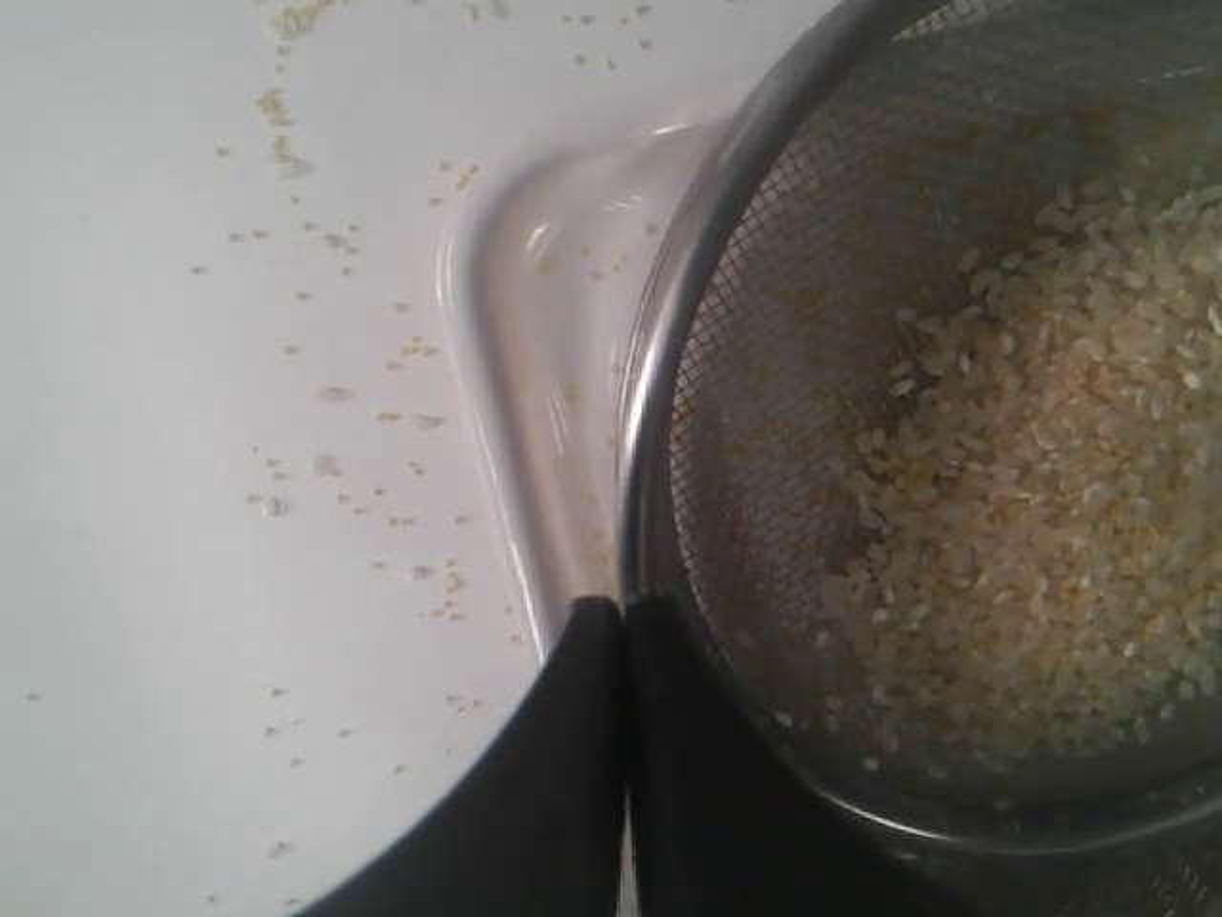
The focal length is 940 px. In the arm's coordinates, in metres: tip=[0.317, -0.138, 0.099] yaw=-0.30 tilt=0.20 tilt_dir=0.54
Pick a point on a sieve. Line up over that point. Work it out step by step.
Sieve: pixel (905, 142)
Going straight down, the gripper lands at: (567, 496)
Offset right in the image: about 0.062 m
Offset up in the image: about 0.069 m
Image right, in the arm's axes = (cos(yaw), sin(yaw)) = (cos(-0.30), sin(-0.30)) = (0.955, -0.296)
Image up, in the arm's axes = (-sin(yaw), cos(yaw)) = (0.296, 0.955)
Move = offset right * image right + offset up * image up = 0.062 * (0.955, -0.296) + 0.069 * (0.296, 0.955) = (0.080, 0.048) m
Goal = tip + move = (0.317, -0.138) + (0.080, 0.048) = (0.397, -0.090) m
Length of the move = sqrt(0.080^2 + 0.048^2) = 0.093 m
Lined up before moving (within 0.02 m)? 0.093 >= 0.02, so no
